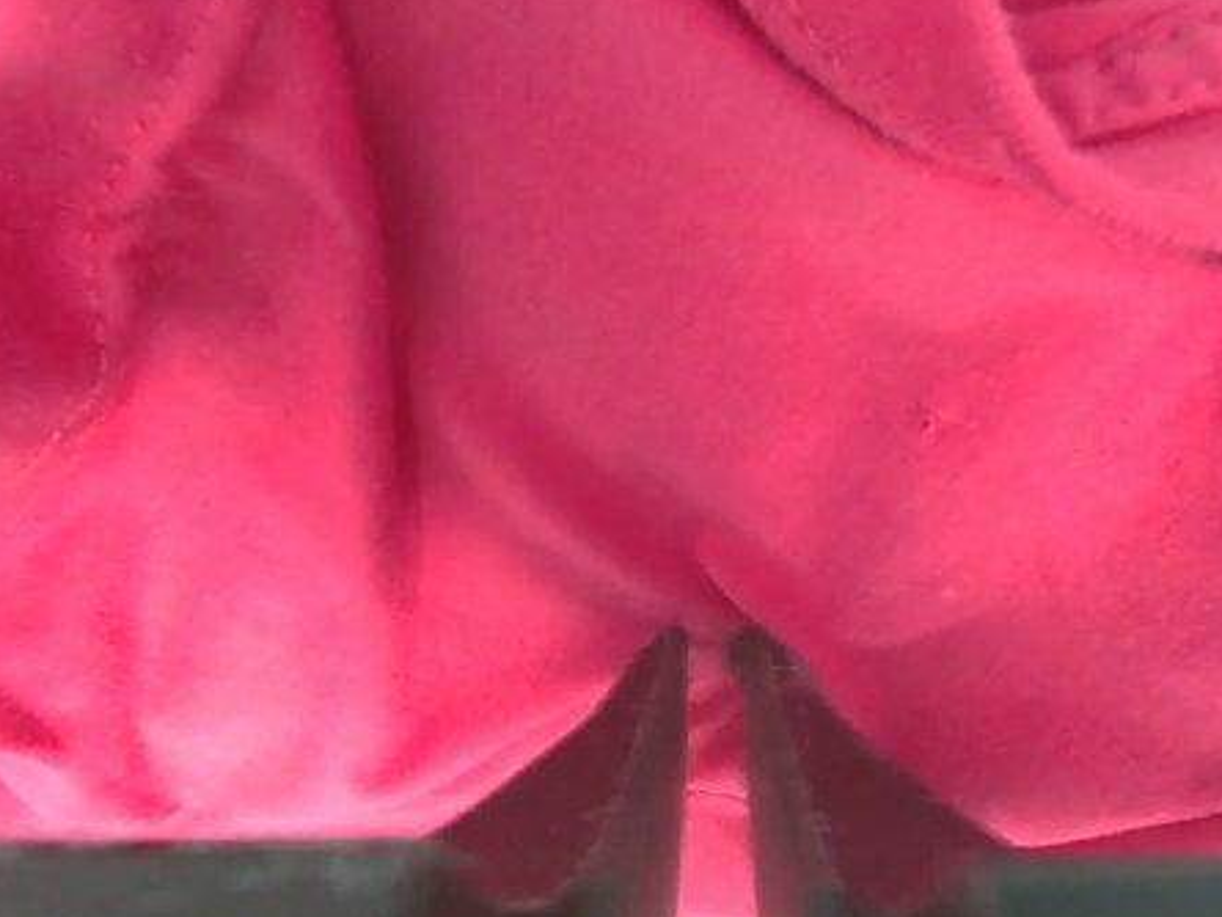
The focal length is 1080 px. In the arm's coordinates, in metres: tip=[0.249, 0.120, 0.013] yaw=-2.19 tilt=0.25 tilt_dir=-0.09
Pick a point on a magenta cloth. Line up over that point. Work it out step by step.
Magenta cloth: at (411, 279)
Spot straight below the gripper: (722, 650)
Gap right in the image ≈ -0.030 m
Gap up in the image ≈ 0.060 m
Image right, in the arm's axes = (cos(yaw), sin(yaw)) = (cos(-2.19), sin(-2.19)) = (-0.580, -0.814)
Image up, in the arm's axes = (-sin(yaw), cos(yaw)) = (0.814, -0.580)
Move = gap right × image right + gap up × image up = -0.030 × (-0.580, -0.814) + 0.060 × (0.814, -0.580) = (0.066, -0.010) m
Goal = tip + move = (0.249, 0.120) + (0.066, -0.010) = (0.315, 0.110) m
Length of the move = √(0.066² + (-0.010)²) = 0.067 m
Lined up already (within 0.02 m)? 0.067 ≥ 0.02, so no
